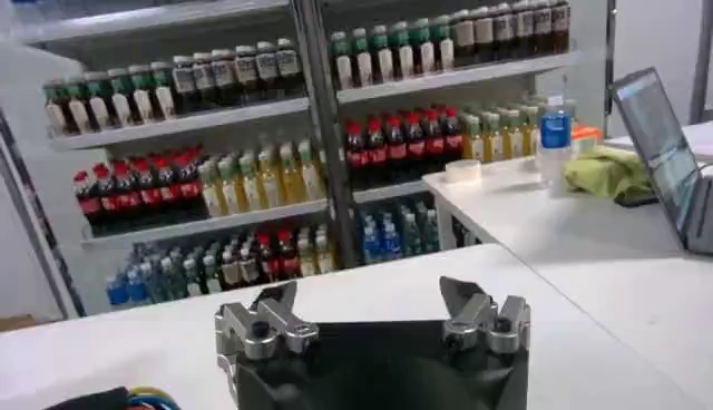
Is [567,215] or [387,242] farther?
[387,242]

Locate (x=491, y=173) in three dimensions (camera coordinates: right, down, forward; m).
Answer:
(0.380, -0.113, 1.072)

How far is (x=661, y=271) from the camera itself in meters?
0.474

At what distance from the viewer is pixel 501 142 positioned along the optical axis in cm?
135.1

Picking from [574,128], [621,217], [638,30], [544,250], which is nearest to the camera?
[544,250]

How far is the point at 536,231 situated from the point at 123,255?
160.6 centimetres

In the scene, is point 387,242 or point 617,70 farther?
point 617,70

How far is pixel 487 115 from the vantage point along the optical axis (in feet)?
4.432

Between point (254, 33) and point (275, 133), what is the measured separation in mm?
394

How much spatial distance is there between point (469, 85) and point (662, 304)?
1352 millimetres

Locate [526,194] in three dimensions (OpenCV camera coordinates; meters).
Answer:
(0.382, -0.041, 0.850)

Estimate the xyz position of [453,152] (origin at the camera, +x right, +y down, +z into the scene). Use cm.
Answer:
(34.2, -22.1, 136.0)

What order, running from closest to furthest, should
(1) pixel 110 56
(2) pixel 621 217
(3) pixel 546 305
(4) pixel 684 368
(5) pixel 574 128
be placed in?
1. (4) pixel 684 368
2. (3) pixel 546 305
3. (2) pixel 621 217
4. (5) pixel 574 128
5. (1) pixel 110 56

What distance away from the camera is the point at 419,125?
1.345 m

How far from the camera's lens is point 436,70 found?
1.329 m

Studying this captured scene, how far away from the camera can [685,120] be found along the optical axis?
1.933 metres

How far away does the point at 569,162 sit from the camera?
0.811m

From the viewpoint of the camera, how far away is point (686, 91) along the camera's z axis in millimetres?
1896

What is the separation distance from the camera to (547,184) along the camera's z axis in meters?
0.859

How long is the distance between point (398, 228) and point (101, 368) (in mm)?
1097

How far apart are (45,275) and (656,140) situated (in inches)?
102.26

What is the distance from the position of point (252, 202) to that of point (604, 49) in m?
1.313

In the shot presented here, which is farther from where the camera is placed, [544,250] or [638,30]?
[638,30]
